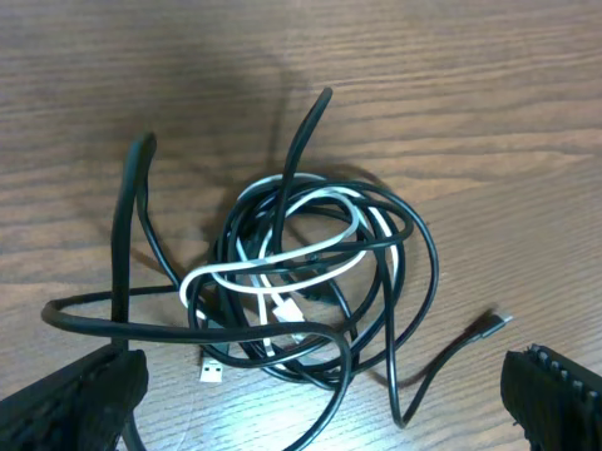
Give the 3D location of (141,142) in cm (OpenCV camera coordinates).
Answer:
(-9.1, -4.8, 24.0)

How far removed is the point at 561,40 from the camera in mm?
320

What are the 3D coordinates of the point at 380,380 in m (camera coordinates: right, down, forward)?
(0.050, 0.097, 0.253)

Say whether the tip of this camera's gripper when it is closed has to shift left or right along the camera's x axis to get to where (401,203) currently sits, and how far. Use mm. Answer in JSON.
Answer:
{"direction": "right", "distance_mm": 55}

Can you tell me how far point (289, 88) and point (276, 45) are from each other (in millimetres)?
30

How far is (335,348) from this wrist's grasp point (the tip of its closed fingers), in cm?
16.2

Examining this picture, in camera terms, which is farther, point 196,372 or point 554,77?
point 554,77

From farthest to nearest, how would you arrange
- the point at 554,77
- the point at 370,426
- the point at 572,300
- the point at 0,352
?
the point at 554,77
the point at 572,300
the point at 370,426
the point at 0,352

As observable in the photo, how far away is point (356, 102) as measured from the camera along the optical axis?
276mm

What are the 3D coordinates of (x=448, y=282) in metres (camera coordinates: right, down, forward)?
(0.100, 0.039, 0.271)

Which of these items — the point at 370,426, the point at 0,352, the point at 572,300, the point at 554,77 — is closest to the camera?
the point at 0,352

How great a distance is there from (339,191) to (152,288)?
0.120 meters

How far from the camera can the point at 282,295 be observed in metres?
0.247

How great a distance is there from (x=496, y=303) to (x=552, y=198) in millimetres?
96

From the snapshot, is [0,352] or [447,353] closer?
[0,352]

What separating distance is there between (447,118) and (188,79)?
0.178 m

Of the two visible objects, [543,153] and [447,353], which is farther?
[543,153]

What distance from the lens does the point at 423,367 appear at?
260 millimetres

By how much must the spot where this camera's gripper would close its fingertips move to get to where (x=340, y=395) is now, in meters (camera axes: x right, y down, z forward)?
(0.013, 0.042, 0.086)

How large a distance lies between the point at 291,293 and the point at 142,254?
0.089 meters

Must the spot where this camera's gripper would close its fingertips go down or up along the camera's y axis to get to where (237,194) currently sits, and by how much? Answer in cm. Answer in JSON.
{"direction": "up", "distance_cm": 5.3}

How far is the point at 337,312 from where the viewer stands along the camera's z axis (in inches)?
9.99

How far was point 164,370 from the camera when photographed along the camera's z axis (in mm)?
230

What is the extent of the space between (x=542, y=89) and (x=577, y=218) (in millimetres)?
106

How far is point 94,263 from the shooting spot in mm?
231

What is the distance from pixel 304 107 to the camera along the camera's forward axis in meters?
0.267

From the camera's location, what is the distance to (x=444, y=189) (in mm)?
280
